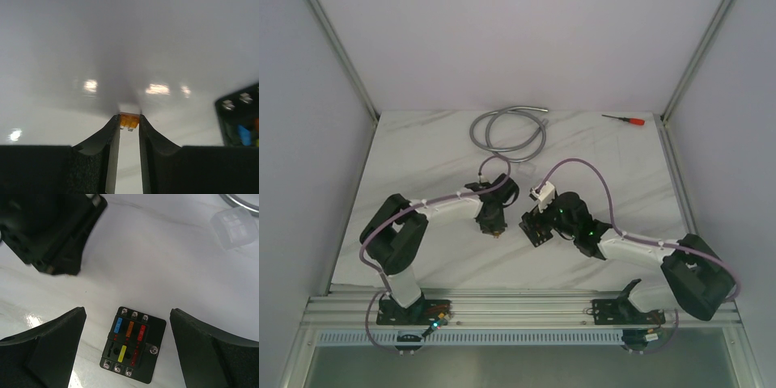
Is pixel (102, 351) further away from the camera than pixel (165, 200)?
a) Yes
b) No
b
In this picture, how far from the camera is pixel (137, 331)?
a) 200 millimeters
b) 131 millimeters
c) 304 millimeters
a
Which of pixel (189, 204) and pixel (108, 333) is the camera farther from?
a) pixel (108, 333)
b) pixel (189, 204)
b
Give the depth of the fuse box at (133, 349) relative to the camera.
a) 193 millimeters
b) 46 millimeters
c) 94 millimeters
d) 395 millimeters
a
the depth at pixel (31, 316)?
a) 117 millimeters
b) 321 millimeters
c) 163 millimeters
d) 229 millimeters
d
